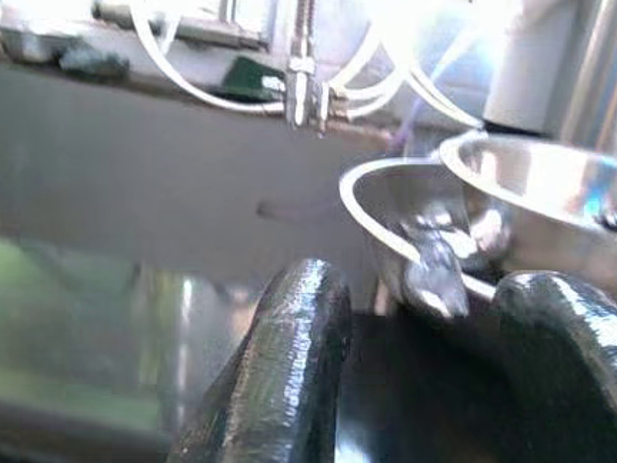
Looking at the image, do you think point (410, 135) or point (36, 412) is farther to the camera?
point (410, 135)

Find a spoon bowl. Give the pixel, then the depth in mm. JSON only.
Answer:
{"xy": [433, 270], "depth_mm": 146}

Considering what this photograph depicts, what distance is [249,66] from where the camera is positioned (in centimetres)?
60.7

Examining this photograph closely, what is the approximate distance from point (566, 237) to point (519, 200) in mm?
19

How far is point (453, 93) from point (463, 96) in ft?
0.03

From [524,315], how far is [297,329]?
3.7 centimetres

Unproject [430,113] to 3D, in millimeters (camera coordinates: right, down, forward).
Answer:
(114, -109, 536)

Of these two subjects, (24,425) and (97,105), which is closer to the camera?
(24,425)

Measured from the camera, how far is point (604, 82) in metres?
0.34

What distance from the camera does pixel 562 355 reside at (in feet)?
0.24

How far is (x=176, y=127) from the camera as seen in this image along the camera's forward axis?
59.9 cm

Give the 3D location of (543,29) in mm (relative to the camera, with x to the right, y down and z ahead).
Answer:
(177, -152, 430)

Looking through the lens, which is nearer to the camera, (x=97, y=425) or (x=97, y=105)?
(x=97, y=425)

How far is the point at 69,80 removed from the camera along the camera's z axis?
606 mm

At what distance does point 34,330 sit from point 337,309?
0.320 feet

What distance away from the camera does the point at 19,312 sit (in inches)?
6.10

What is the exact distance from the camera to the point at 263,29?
57.8 centimetres

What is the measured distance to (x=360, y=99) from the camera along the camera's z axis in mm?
460
